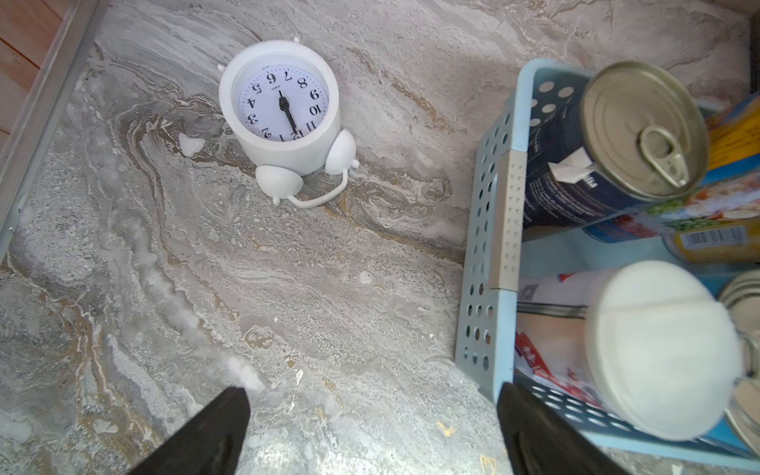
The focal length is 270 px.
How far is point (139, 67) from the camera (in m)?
0.228
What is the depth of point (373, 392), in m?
0.206
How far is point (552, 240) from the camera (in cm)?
24.0
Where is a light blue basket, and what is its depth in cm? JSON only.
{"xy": [500, 259], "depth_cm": 14.8}
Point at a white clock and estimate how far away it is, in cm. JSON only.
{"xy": [278, 84], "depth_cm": 20.9}
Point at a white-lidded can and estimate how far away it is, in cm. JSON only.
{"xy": [626, 339], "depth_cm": 10.5}
